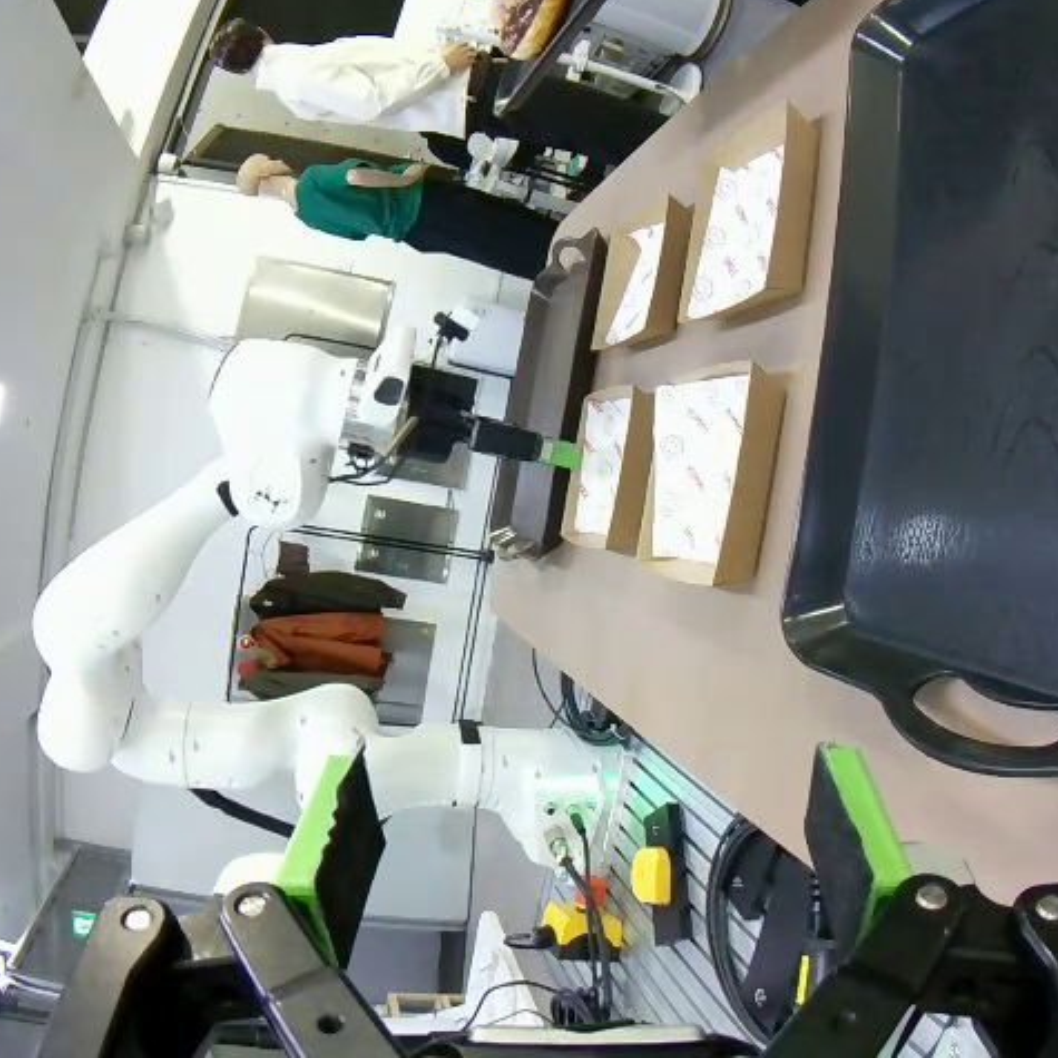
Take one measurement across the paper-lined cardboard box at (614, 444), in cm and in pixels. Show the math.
True size ≈ 14.6 cm
Edge pixels: (598, 546), (624, 388)
Size in the image = sqrt((624 - 598)^2 + (546 - 388)^2) = 160 px
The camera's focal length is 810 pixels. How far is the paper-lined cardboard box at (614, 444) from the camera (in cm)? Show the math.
Depth = focal length * true size / size in the image = 810 * 14.6 / 160 = 73.9 cm
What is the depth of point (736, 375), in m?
0.523
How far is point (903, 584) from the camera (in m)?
0.364
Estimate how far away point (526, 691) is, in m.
3.560
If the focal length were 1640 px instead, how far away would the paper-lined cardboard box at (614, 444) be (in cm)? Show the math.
Depth = focal length * true size / size in the image = 1640 * 14.6 / 160 = 149.7 cm
